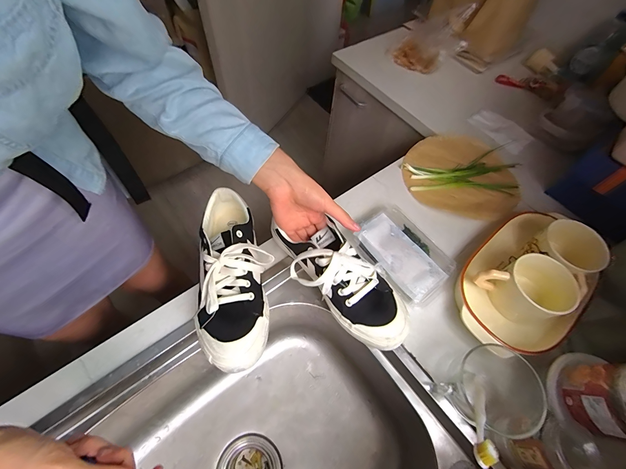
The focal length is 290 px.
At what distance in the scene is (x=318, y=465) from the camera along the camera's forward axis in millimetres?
522

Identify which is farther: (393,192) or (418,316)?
(393,192)

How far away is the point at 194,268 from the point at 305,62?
162.0cm

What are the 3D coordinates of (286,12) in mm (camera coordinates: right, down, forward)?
(-160, -1349, 1780)

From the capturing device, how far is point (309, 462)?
0.525m

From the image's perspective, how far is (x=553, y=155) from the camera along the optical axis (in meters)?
0.686

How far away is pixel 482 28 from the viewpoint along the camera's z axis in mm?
777

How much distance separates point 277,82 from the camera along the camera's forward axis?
2033 millimetres

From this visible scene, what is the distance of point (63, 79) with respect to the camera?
253mm

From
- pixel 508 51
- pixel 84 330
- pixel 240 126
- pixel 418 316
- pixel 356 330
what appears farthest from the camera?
pixel 508 51

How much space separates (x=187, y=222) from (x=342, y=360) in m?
1.228

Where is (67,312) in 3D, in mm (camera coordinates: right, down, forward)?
(-462, 147, 551)

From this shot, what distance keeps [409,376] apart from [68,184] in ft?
1.855

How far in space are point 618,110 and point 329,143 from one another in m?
0.703

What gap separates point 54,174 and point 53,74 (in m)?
0.213

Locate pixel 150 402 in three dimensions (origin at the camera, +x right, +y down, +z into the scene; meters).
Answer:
(-0.254, 0.263, 0.460)

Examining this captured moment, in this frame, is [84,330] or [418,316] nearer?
[418,316]

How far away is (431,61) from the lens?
815 millimetres

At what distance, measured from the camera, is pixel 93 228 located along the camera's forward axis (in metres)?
0.508

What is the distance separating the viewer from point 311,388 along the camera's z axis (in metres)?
0.570

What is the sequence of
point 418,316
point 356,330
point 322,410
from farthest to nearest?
1. point 322,410
2. point 418,316
3. point 356,330

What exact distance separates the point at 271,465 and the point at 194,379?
208 mm

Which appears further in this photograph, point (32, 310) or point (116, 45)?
point (32, 310)
